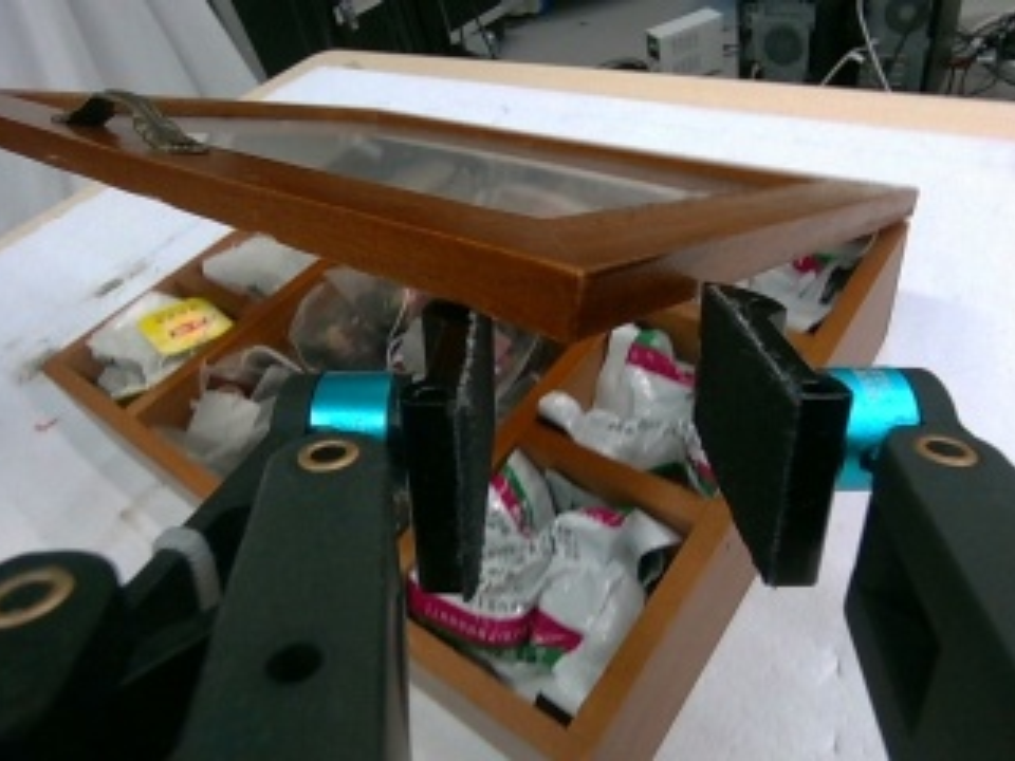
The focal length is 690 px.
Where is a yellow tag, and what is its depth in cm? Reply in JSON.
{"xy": [188, 325], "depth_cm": 26.6}
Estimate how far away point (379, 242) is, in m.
0.11
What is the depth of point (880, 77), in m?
1.43
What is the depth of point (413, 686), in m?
0.20
